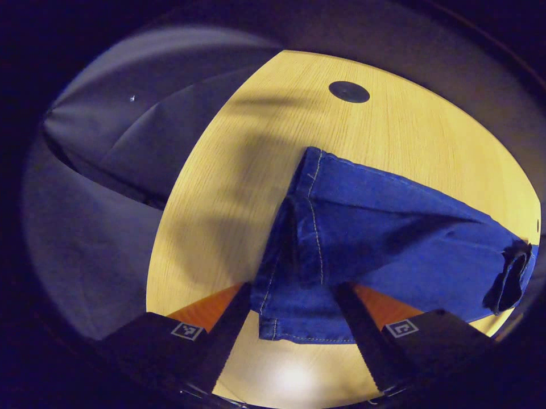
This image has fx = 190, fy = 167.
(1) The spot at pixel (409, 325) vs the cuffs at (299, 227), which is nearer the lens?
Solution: The spot at pixel (409, 325).
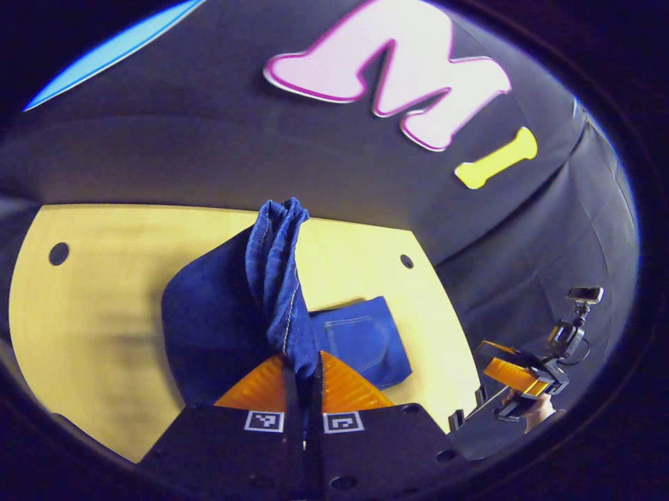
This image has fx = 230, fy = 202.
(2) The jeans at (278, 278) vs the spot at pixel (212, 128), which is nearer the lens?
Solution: The jeans at (278, 278).
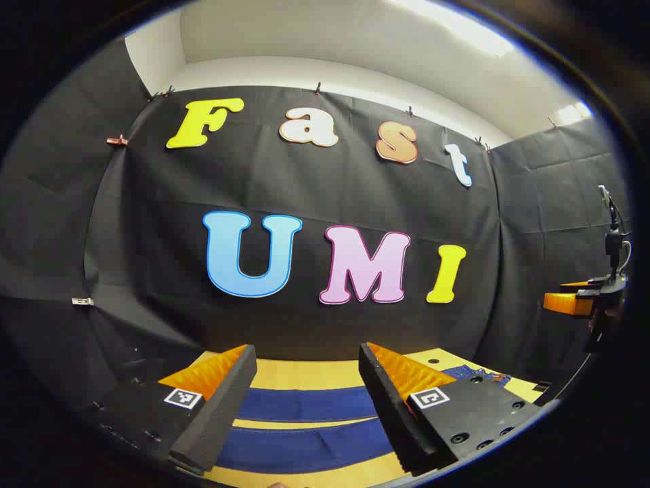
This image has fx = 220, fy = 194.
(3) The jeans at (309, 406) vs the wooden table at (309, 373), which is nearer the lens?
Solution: The jeans.
